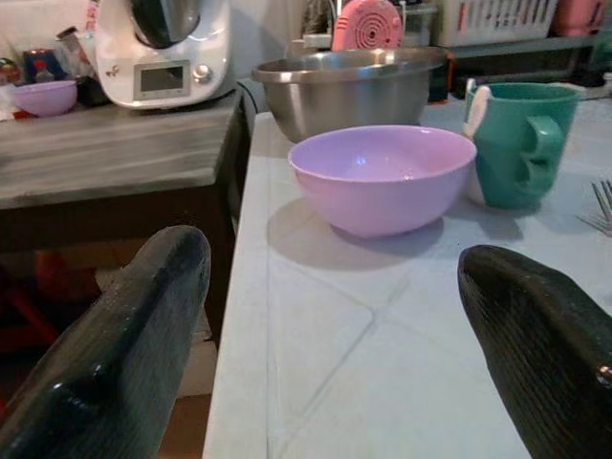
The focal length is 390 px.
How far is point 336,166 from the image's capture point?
35.2 centimetres

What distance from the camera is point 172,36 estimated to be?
2.643ft

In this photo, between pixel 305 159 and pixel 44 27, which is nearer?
pixel 305 159

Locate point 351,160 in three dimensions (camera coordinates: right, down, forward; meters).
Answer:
(0.041, -0.063, 0.360)

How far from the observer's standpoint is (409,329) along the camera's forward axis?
217 mm

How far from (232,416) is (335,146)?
0.246m

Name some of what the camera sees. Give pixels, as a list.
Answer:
- bowl (382, 177)

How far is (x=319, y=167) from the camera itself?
1.107ft

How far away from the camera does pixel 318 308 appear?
239 millimetres

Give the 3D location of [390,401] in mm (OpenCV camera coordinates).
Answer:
(38, 80, 178)

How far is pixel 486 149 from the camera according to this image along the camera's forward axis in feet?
0.973

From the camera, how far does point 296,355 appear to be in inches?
8.14

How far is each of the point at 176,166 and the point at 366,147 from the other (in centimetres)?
27.1

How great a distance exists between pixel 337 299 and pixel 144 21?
30.02 inches

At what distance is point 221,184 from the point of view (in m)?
0.511

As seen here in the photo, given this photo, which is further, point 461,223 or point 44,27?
point 44,27

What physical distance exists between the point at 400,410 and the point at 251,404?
0.069 metres

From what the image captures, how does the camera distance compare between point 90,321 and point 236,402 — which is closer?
point 90,321
